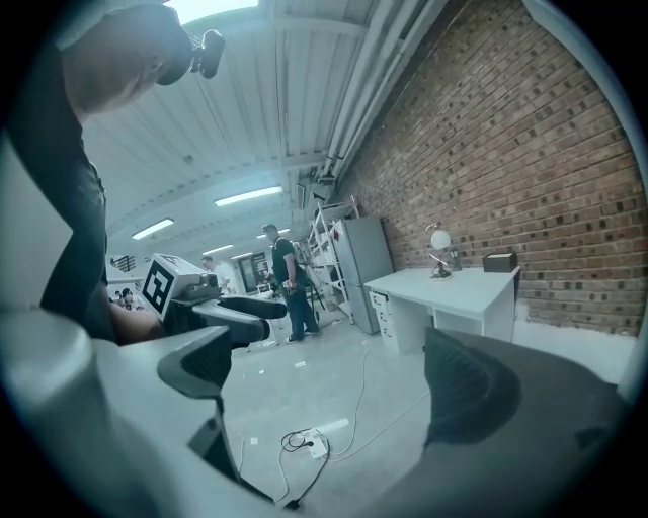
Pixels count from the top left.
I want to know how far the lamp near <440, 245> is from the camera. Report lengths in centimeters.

87.0 centimeters.

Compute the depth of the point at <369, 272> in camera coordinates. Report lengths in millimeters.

1812 millimeters.

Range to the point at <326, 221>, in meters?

2.410 meters.

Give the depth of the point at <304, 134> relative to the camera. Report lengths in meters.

1.827 meters.

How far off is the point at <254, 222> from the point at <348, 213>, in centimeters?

269.1 centimeters.

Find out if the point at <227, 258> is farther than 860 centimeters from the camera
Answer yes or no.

No.

